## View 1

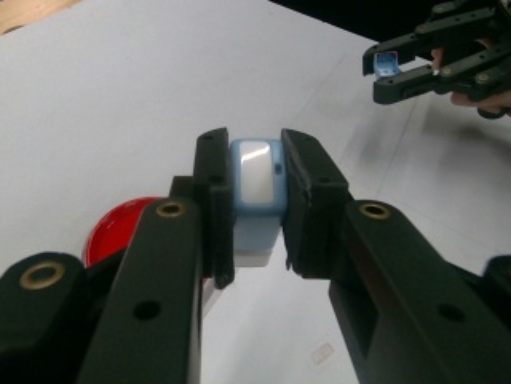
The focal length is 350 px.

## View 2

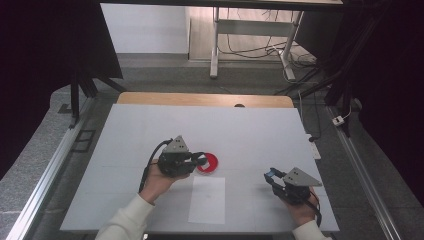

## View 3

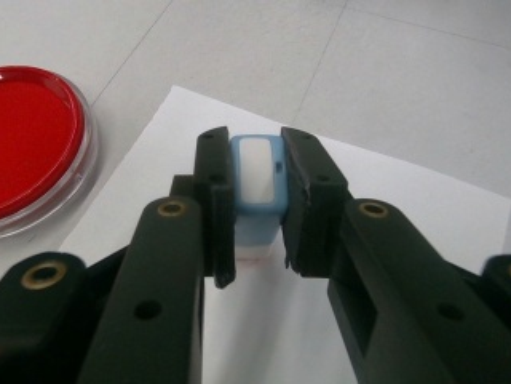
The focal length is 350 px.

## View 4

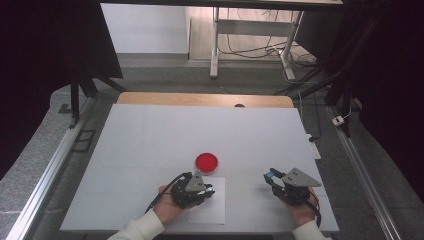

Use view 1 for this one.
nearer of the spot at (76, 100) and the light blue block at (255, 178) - The light blue block at (255, 178).
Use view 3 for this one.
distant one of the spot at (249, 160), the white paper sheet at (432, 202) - The white paper sheet at (432, 202).
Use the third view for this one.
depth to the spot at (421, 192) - 0.14 meters.
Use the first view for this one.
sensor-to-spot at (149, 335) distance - 0.05 meters.
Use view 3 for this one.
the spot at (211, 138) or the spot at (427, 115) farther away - The spot at (427, 115).
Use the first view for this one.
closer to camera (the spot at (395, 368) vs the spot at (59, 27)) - The spot at (395, 368).
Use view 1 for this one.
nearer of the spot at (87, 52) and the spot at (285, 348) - The spot at (285, 348).
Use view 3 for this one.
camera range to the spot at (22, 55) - 0.17 meters.
